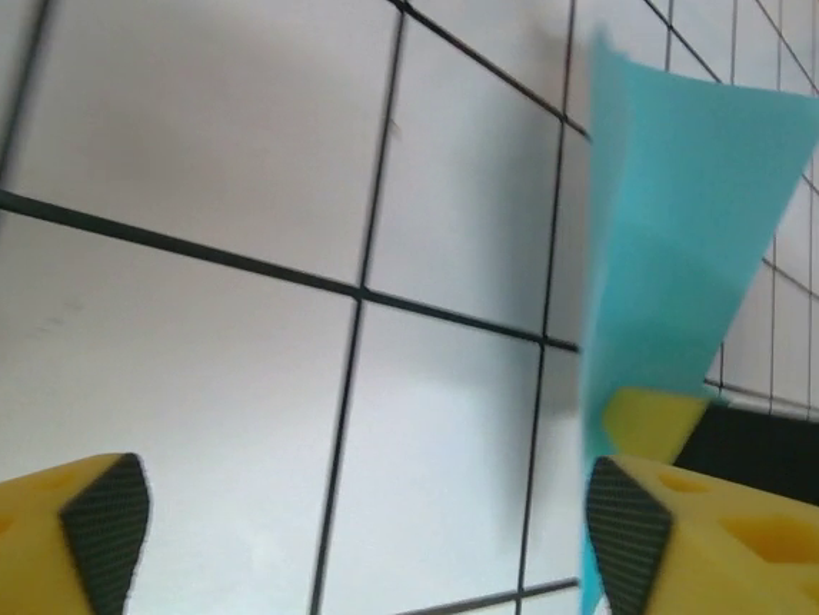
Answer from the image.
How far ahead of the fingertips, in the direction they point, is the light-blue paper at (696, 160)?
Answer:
Looks like 5.8 inches.
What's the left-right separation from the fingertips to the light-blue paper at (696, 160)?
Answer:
5.1 inches right to line up with the light-blue paper at (696, 160).
